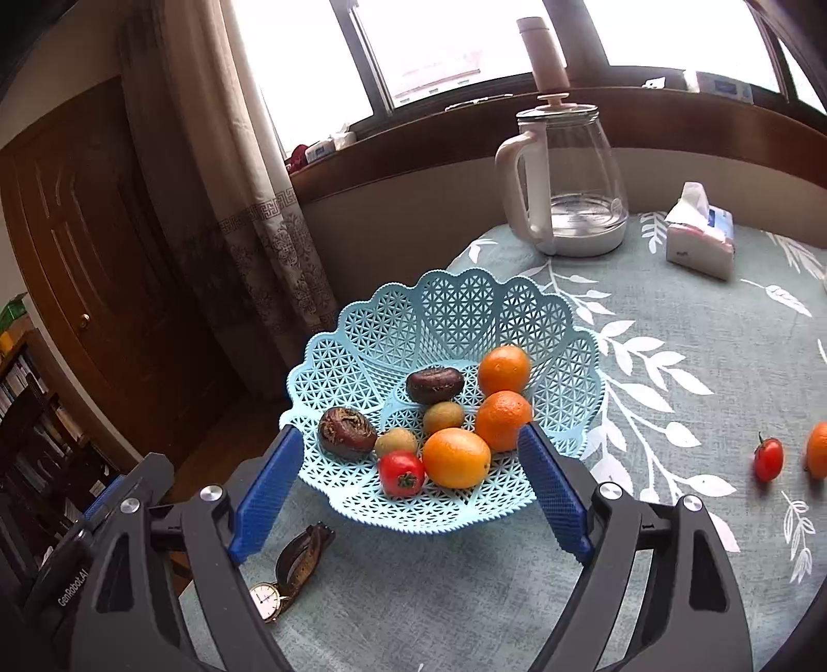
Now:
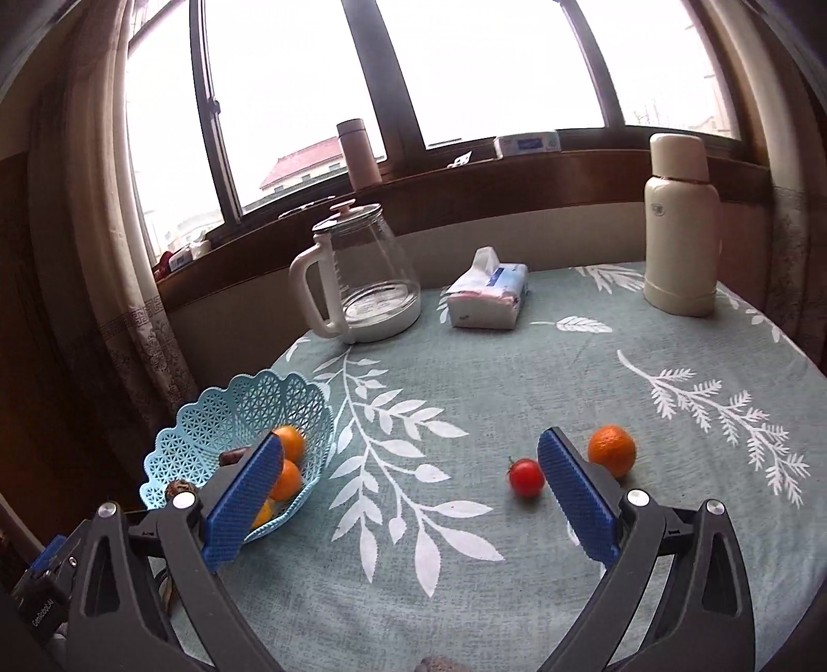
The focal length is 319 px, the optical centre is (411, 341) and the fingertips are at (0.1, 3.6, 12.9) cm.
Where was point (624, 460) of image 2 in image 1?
out of view
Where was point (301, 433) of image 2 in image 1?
[526, 358]
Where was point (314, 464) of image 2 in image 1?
[545, 402]
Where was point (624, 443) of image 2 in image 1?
out of view
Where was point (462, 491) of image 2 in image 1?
[711, 463]
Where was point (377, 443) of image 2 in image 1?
[617, 384]
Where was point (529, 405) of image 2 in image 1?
[760, 375]
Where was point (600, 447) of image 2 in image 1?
[824, 443]
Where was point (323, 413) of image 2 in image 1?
[565, 336]
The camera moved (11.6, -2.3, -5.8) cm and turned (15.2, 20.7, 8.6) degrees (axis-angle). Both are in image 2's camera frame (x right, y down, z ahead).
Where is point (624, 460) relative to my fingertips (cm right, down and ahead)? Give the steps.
Match in image 1: out of view, so can't triangulate
Depth by eye ≈ 17.3 cm
Right of the camera ≈ 14.8 cm
Down from the camera ≈ 8.2 cm
From the fingertips = (right, down, depth) - fingertips = (14.8, 8.2, 17.3) - (0.1, 3.6, 12.9) = (14.7, 4.6, 4.4) cm
Would the fingertips close on that exact spot? no
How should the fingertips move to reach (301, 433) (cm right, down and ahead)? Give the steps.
Match in image 1: (526, 358)
Lens distortion: too large to triangulate
Depth by eye ≈ 30.6 cm
Right of the camera ≈ -11.3 cm
Down from the camera ≈ 9.6 cm
From the fingertips = (right, down, depth) - fingertips = (-11.3, 9.6, 30.6) - (0.1, 3.6, 12.9) = (-11.4, 6.0, 17.7) cm
Would the fingertips close on that exact spot? no
